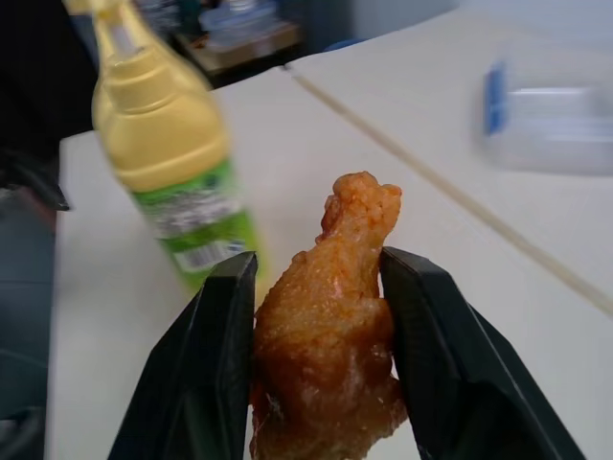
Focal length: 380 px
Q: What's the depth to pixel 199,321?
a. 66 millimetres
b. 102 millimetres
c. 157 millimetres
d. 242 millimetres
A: a
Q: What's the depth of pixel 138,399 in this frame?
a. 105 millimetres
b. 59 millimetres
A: b
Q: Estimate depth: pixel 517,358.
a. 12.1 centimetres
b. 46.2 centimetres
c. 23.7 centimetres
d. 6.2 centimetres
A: d
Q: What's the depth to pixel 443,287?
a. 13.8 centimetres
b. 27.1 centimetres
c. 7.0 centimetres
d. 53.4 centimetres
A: c
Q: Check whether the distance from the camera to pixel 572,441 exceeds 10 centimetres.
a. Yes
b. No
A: b
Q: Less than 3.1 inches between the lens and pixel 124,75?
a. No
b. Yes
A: a
